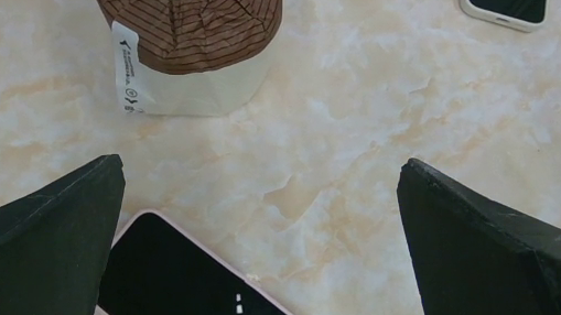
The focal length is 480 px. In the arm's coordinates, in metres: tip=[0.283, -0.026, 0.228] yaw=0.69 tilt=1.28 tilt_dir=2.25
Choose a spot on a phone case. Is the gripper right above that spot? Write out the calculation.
Phone case: at (236, 273)
Where the gripper would land: (244, 253)
Error right in the picture ~ -0.006 m
Error up in the picture ~ -0.015 m
Picture right, in the arm's axes = (cos(yaw), sin(yaw)) = (cos(0.69), sin(0.69)) = (0.771, 0.637)
Picture up, in the arm's axes = (-sin(yaw), cos(yaw)) = (-0.637, 0.771)
Move = error right * picture right + error up * picture up = -0.006 * (0.771, 0.637) + (-0.015) * (-0.637, 0.771) = (0.005, -0.015) m
Target = tip + move = (0.283, -0.026) + (0.005, -0.015) = (0.288, -0.041) m
Length of the move = sqrt(0.005**2 + (-0.015)**2) = 0.016 m
Lined up (within 0.02 m)? 0.016 < 0.02, so yes
